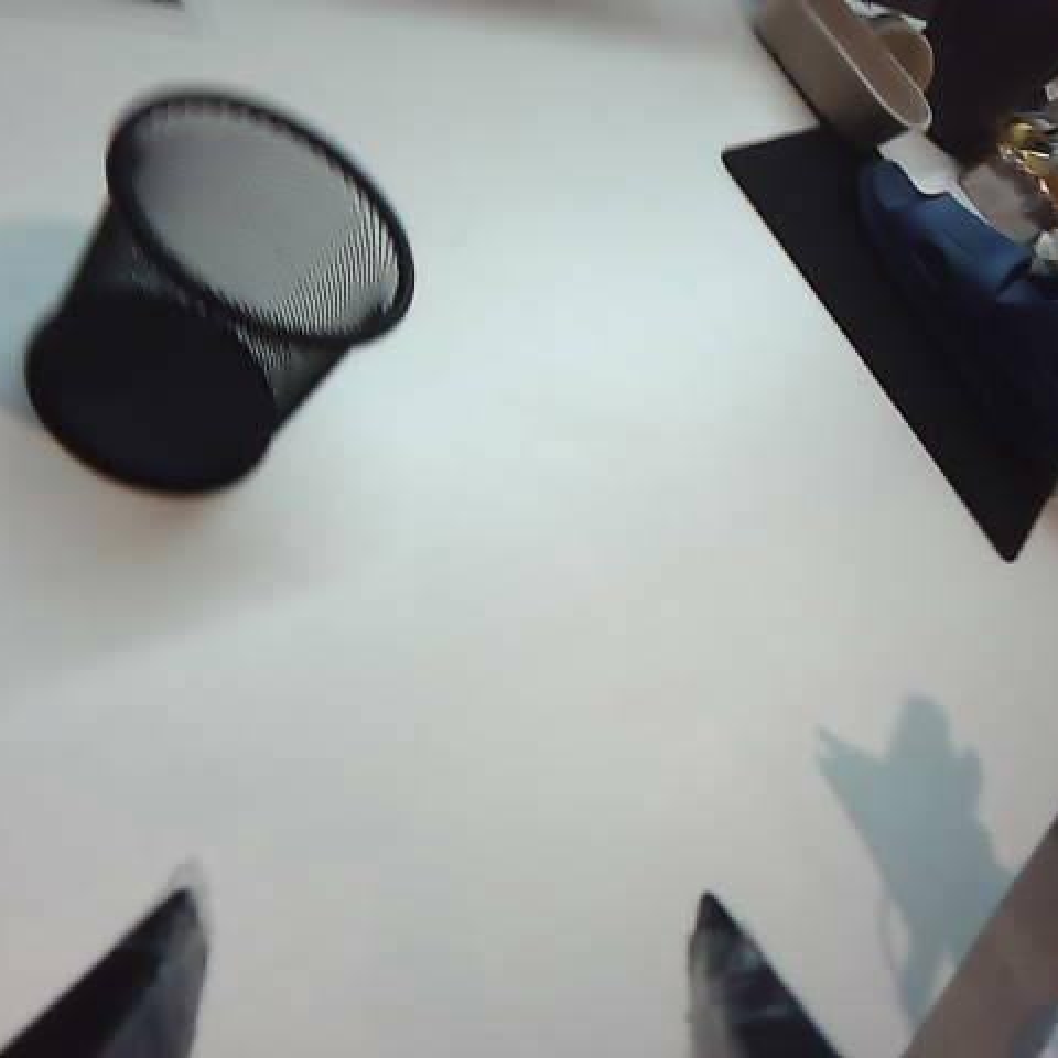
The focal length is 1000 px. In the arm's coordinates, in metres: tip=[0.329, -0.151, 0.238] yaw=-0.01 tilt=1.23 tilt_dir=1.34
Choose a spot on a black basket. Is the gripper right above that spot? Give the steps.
Black basket: pixel (247, 254)
Where the gripper would land: below the picture
Error right in the picture ~ -0.017 m
Error up in the picture ~ 0.256 m
Picture right, in the arm's axes = (cos(yaw), sin(yaw)) = (cos(-0.01), sin(-0.01)) = (1.000, -0.010)
Picture up, in the arm's axes = (-sin(yaw), cos(yaw)) = (0.010, 1.000)
Move = error right * picture right + error up * picture up = -0.017 * (1.000, -0.010) + 0.256 * (0.010, 1.000) = (-0.014, 0.256) m
Goal = tip + move = (0.329, -0.151) + (-0.014, 0.256) = (0.315, 0.105) m
Length of the move = sqrt((-0.014)**2 + 0.256**2) = 0.256 m
Lined up (within 0.02 m)? 0.256 >= 0.02, so no
